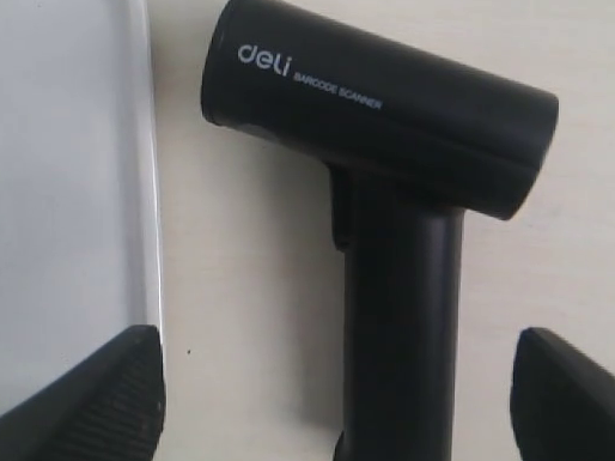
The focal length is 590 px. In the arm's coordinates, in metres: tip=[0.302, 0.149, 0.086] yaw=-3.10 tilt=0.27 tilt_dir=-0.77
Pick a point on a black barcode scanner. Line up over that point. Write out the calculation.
Black barcode scanner: at (425, 138)
Where the gripper would land: (378, 277)
Gap right in the picture ~ 0.013 m
Gap up in the picture ~ 0.046 m
Picture right, in the arm's axes = (cos(yaw), sin(yaw)) = (cos(-3.10), sin(-3.10)) = (-0.999, -0.042)
Picture up, in the arm's axes = (-sin(yaw), cos(yaw)) = (0.042, -0.999)
Move = gap right * picture right + gap up * picture up = 0.013 * (-0.999, -0.042) + 0.046 * (0.042, -0.999) = (-0.011, -0.046) m
Goal = tip + move = (0.302, 0.149) + (-0.011, -0.046) = (0.291, 0.103) m
Distance to move = sqrt((-0.011)**2 + (-0.046)**2) = 0.047 m
Already lined up (within 0.02 m)? 0.047 >= 0.02, so no
